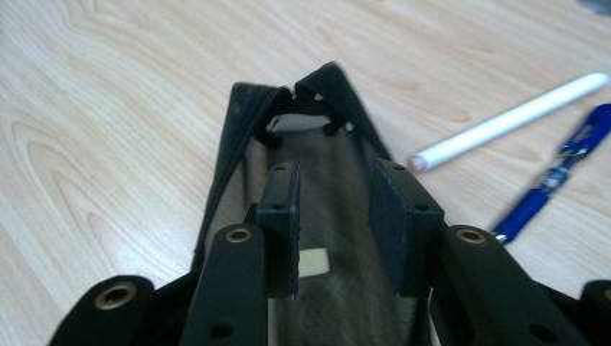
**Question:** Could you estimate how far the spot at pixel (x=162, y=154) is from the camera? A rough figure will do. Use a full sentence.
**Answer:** From the lens, the spot at pixel (x=162, y=154) is about 23 cm away.

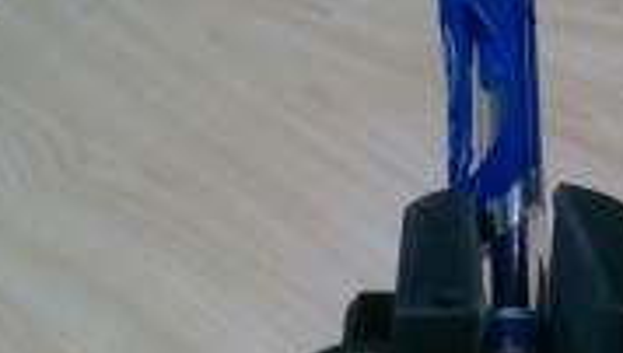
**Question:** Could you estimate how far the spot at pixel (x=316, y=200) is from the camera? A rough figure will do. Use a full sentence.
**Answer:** From the lens, the spot at pixel (x=316, y=200) is about 37 cm away.

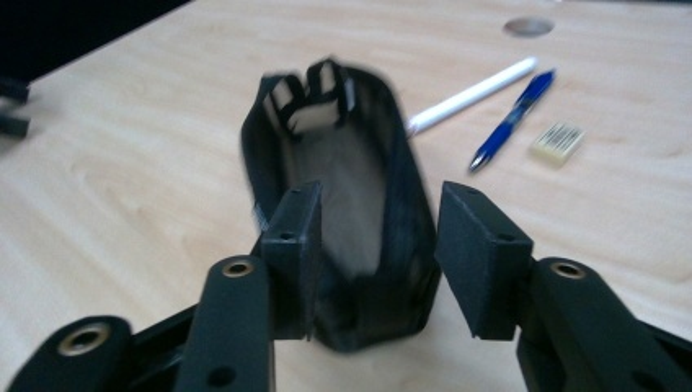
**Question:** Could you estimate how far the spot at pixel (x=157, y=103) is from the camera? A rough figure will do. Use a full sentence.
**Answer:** From the lens, the spot at pixel (x=157, y=103) is about 39 cm away.

